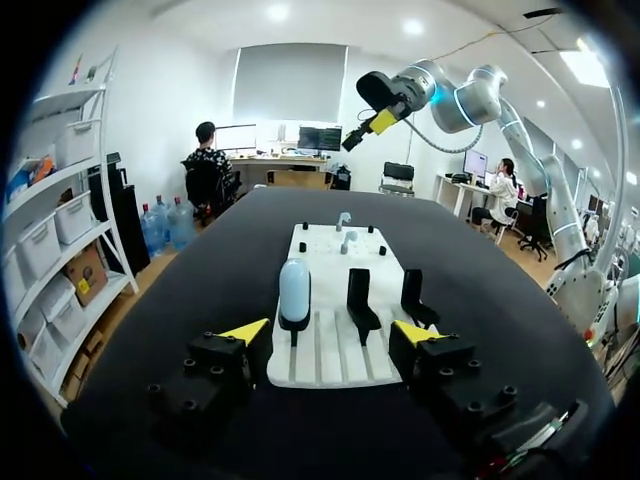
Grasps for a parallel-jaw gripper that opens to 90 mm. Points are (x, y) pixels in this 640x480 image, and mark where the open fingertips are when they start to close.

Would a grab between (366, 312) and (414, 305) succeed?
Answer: No

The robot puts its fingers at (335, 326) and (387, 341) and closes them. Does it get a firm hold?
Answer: Yes

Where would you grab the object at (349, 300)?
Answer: [[346, 287], [357, 346]]

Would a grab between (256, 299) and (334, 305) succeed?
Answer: Yes

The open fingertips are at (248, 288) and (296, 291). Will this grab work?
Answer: No

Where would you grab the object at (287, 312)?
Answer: [[267, 301], [322, 305]]

